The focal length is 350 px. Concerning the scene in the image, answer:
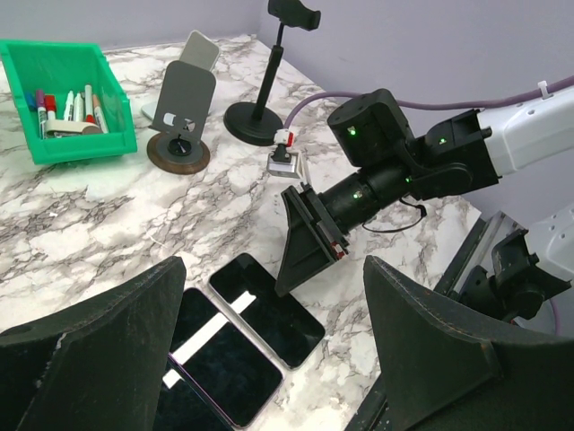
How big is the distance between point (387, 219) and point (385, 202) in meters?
0.230

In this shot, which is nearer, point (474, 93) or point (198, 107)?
point (198, 107)

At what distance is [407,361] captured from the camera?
94mm

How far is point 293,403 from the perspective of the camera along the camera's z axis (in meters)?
0.367

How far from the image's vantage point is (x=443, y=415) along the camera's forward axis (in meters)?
0.075

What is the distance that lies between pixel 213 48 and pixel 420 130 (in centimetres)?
46.9

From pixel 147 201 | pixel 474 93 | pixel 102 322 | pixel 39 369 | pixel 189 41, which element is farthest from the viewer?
pixel 474 93

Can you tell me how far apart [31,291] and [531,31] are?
807 millimetres

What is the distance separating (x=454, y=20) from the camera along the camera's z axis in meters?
0.648

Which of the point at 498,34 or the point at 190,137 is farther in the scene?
the point at 498,34

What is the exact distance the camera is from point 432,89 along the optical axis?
720mm

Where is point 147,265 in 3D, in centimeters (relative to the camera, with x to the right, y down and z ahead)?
(-16.7, 5.3, 40.9)

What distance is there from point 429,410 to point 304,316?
354mm

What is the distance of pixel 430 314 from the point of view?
0.277ft

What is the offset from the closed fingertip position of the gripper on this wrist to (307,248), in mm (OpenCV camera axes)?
(26, 12, 241)

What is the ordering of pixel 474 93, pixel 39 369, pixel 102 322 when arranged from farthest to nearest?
pixel 474 93 → pixel 102 322 → pixel 39 369

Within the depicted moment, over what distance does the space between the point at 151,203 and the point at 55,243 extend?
0.120 meters

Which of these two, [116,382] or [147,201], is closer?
[116,382]

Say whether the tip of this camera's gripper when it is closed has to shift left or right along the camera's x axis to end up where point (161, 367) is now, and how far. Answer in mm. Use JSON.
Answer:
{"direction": "left", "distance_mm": 37}

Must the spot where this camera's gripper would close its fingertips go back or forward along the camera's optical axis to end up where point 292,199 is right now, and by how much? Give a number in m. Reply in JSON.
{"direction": "forward", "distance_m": 0.240}

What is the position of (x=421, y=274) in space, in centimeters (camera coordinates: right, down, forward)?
(20.8, 8.6, 55.5)

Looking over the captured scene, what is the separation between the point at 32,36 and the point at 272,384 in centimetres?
64.3

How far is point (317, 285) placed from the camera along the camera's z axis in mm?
474

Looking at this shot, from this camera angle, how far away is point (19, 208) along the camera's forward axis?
39.9cm

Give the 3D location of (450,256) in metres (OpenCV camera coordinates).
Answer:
(0.280, 0.063, 0.610)

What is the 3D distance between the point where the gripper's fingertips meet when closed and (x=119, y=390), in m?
0.074

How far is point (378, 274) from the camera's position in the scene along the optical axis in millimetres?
124
